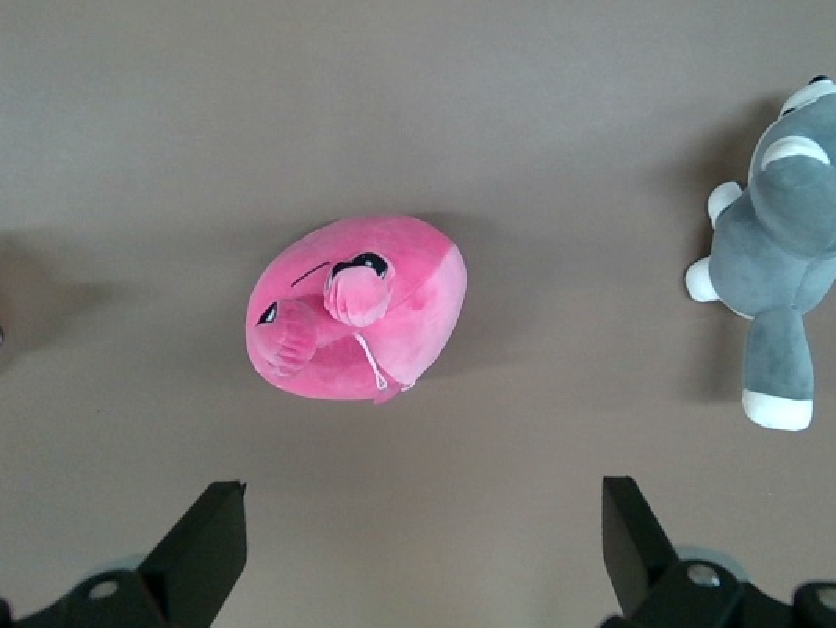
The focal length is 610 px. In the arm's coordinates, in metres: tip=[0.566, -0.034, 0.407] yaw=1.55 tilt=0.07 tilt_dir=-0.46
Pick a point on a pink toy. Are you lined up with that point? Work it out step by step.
Pink toy: at (354, 309)
Where the gripper would land: (459, 267)
Gap right in the picture ≈ -0.063 m
Gap up in the picture ≈ -0.005 m
Picture right, in the arm's axes = (cos(yaw), sin(yaw)) = (cos(1.55), sin(1.55)) = (0.021, 1.000)
Picture up, in the arm's axes = (-sin(yaw), cos(yaw)) = (-1.000, 0.021)
Move = gap right * picture right + gap up * picture up = -0.063 * (0.021, 1.000) + (-0.005) * (-1.000, 0.021) = (0.004, -0.063) m
Target = tip + move = (0.566, -0.034) + (0.004, -0.063) = (0.570, -0.097) m
Distance to move = sqrt(0.004^2 + (-0.063)^2) = 0.063 m
Lined up (within 0.02 m)? 0.063 >= 0.02, so no
